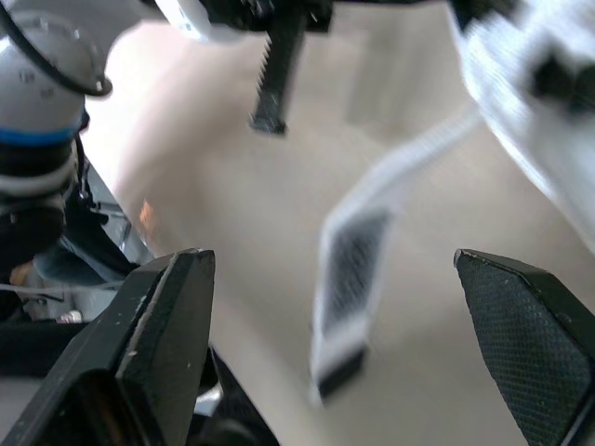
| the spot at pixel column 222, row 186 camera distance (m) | 0.249 |
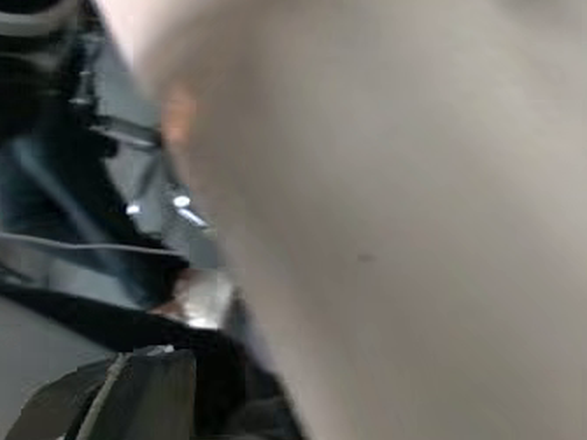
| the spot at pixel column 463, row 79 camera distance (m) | 0.228 |
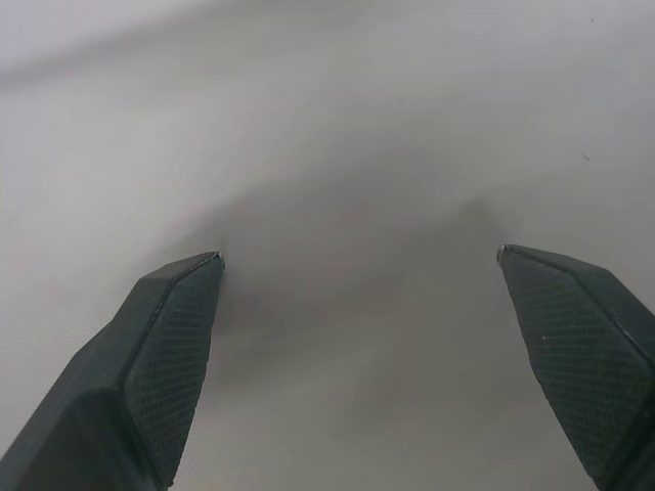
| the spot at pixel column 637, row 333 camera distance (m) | 0.060 |
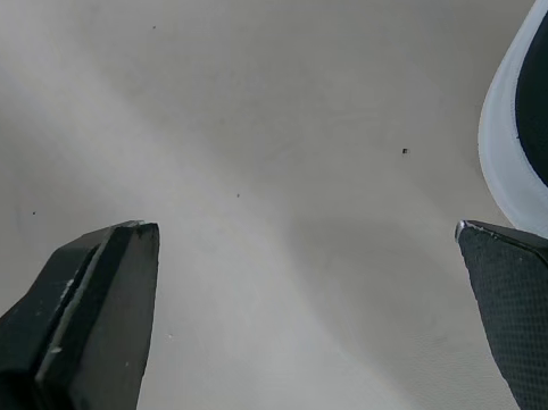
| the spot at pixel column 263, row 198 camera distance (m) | 0.143 |
